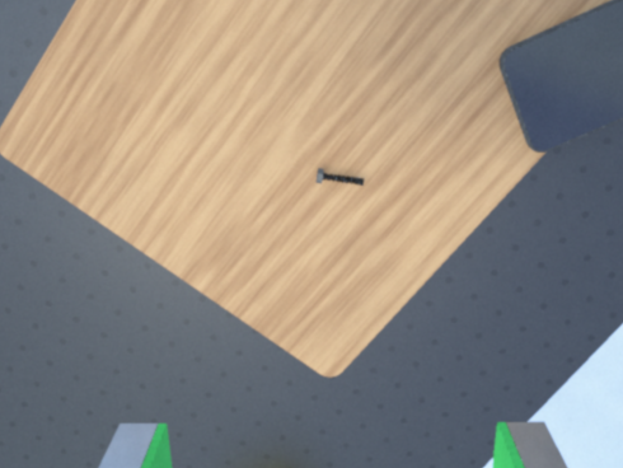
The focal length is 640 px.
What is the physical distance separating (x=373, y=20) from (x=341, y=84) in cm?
4.5

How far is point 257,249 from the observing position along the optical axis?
470mm

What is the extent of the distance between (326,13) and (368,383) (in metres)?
0.279

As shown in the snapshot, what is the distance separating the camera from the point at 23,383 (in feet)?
1.708

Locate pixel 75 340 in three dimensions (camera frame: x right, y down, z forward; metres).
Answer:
(-0.185, 0.083, 0.505)

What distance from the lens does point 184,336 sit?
1.640 ft

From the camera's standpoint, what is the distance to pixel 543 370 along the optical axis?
498 mm

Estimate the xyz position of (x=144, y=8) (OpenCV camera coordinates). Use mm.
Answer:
(-107, -145, 416)

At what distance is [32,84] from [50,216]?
9.5 cm

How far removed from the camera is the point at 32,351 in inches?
20.08

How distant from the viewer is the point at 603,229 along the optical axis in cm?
45.6

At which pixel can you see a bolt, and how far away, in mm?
(338, 178), 442 mm

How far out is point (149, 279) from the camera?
1.589ft

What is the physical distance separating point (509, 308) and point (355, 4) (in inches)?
9.68

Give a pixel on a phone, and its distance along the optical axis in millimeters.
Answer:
(622, 55), 405 millimeters

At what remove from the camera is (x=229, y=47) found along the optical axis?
16.60 inches
